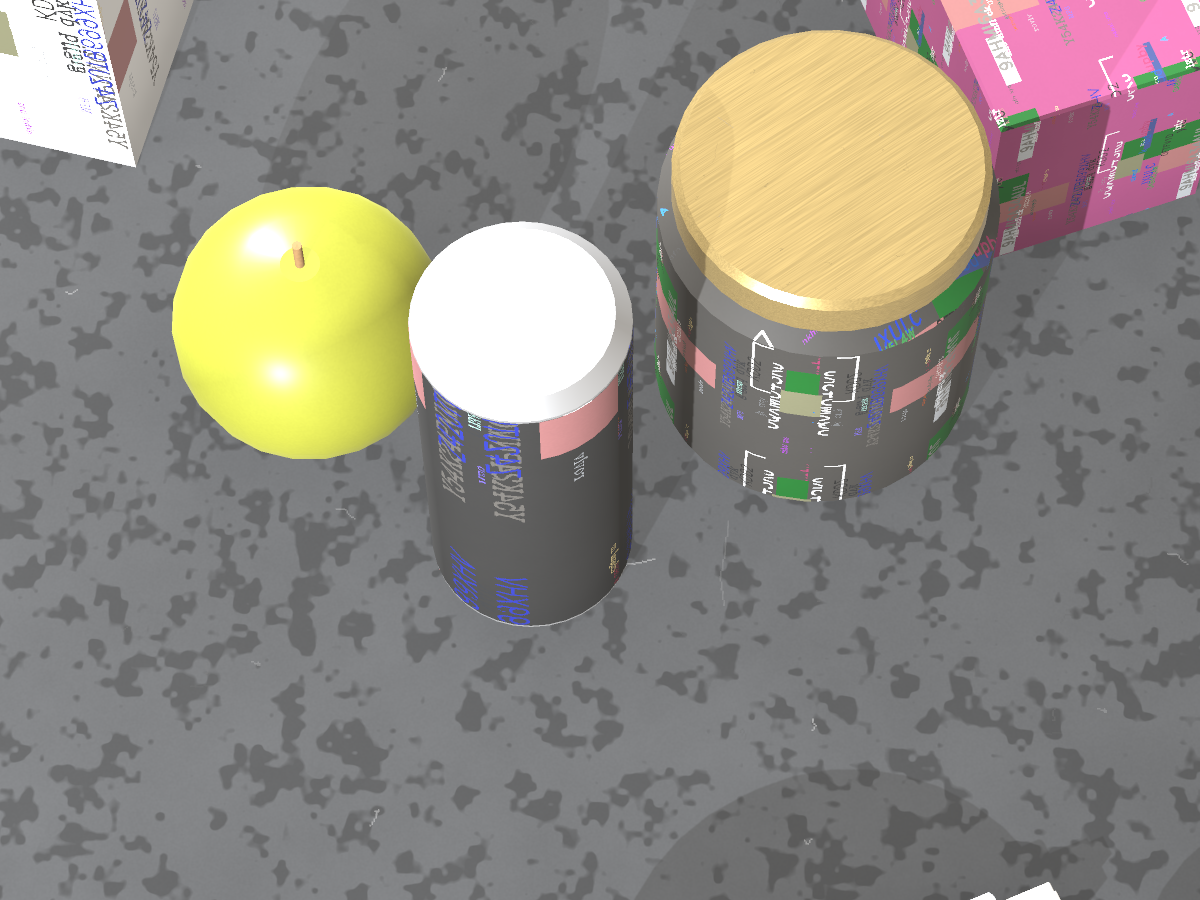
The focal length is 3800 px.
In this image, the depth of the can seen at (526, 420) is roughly 88.4 centimetres.
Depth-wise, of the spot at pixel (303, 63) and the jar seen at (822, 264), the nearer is the jar seen at (822, 264).
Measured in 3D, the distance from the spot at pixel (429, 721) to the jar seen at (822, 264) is 16.8 centimetres.
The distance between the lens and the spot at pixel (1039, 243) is 105.0 centimetres.
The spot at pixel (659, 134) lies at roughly 106.5 centimetres from the camera.
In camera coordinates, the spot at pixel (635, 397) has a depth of 103.1 centimetres.
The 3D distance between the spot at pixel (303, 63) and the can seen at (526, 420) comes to 22.7 centimetres.
